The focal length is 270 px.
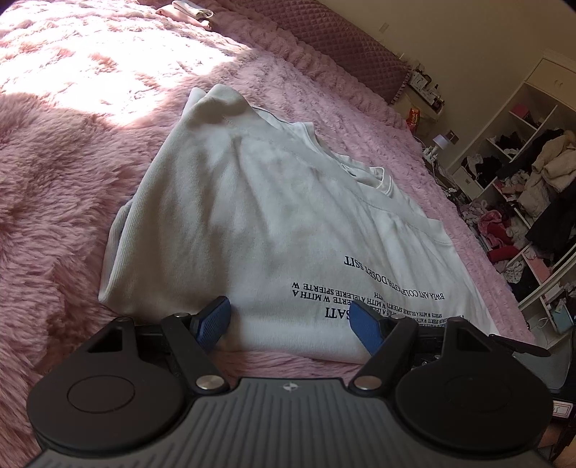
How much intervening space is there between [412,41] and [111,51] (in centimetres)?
242.9

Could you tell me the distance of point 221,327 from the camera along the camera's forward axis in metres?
0.121

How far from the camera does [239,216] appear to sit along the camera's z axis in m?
0.177

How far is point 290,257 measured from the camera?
0.179 m

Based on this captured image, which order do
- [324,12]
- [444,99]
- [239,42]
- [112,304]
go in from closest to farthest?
1. [112,304]
2. [239,42]
3. [324,12]
4. [444,99]

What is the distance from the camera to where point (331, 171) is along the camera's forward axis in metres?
0.352

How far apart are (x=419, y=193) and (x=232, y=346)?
61.5 centimetres

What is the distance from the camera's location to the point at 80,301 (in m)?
0.094

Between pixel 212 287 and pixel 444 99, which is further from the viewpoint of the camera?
pixel 444 99

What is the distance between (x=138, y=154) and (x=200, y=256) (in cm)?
9.8

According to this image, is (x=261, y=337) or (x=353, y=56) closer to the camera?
(x=261, y=337)

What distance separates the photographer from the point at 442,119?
219.2 centimetres

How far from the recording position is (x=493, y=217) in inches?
78.41

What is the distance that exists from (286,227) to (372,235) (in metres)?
0.121

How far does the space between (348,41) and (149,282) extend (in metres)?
2.100

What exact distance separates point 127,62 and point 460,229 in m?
0.890

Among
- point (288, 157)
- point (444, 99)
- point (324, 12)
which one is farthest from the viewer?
point (444, 99)

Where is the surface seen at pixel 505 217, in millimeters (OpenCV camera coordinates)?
(2002, -212, 1893)

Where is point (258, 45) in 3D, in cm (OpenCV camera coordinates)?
(-16.2, -103.4, 114.9)

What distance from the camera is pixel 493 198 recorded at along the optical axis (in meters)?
2.122

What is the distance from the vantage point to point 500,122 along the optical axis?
6.863 feet

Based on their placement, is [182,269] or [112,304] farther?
[182,269]

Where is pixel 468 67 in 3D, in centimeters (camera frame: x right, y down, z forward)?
(172.4, -166.3, 174.3)
